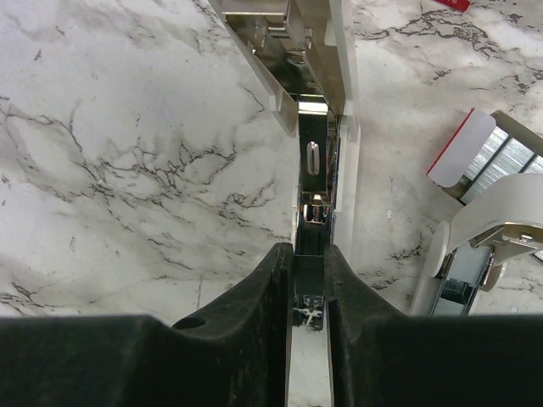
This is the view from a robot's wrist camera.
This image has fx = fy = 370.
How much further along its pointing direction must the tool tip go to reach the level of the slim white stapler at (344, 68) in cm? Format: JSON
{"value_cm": 1.1}
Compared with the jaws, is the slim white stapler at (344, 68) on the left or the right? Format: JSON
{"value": "right"}
